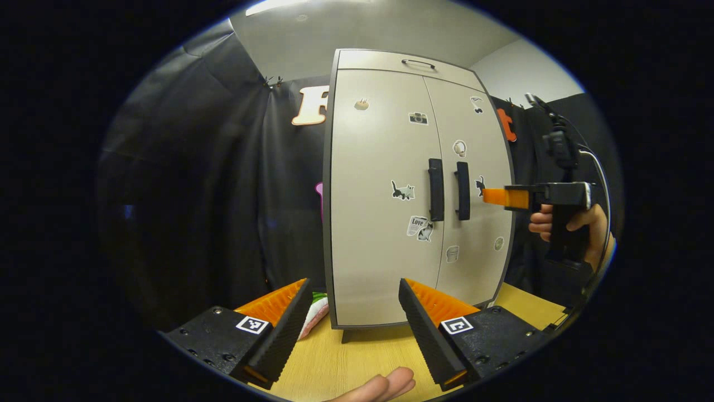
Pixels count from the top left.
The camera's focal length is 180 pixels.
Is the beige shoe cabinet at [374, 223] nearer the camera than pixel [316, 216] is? yep
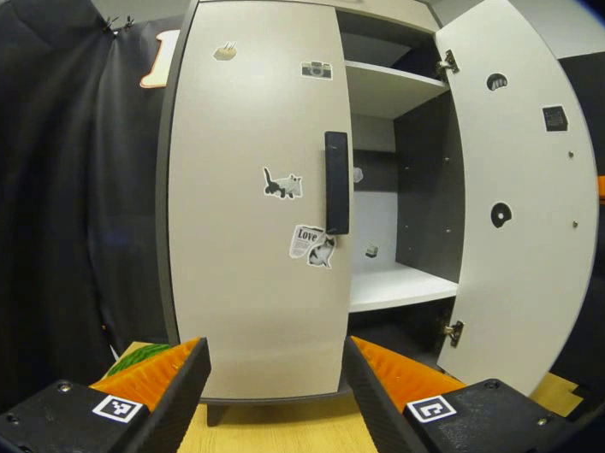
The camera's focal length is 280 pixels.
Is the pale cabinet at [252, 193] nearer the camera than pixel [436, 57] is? yep
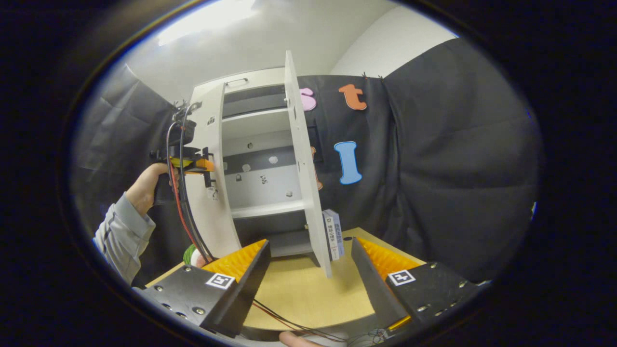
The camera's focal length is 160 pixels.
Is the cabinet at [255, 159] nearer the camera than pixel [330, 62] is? yep
